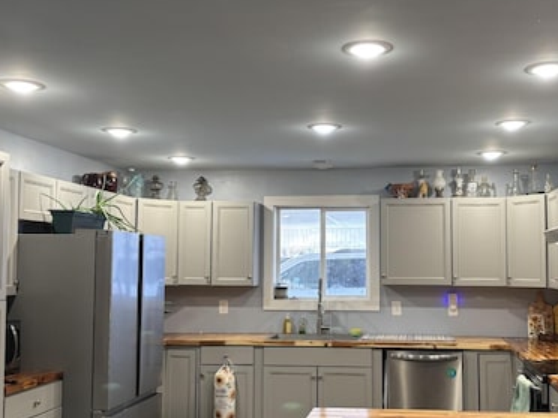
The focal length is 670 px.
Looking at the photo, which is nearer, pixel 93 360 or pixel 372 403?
pixel 93 360

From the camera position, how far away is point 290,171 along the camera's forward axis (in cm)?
617

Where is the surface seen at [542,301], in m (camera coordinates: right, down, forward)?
(2.24, 0.79, 5.48)

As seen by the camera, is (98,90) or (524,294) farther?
(524,294)

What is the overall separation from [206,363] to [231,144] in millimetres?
1825

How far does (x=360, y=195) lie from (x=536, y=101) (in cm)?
259

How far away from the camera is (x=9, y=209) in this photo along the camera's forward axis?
3.91 meters

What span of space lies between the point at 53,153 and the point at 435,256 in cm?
314

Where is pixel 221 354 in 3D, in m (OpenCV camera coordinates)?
(-0.46, 1.19, 5.44)

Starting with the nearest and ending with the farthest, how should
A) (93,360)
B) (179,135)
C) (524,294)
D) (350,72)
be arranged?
(350,72), (93,360), (179,135), (524,294)

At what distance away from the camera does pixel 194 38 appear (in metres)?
2.67

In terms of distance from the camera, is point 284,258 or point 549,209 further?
point 284,258

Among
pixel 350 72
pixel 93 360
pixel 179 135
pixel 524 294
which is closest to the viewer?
pixel 350 72

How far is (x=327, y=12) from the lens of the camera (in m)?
2.37

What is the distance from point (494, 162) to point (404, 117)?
205cm

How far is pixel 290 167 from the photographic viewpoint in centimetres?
599

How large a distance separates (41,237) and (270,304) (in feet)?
8.26

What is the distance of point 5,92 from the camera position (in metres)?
3.59

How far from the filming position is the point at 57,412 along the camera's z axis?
151 inches

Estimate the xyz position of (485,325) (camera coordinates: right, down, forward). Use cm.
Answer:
(180, 102, 566)

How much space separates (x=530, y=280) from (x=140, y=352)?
10.1 feet

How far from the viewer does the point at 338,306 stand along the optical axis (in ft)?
19.4

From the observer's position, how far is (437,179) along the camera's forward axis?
5679 mm
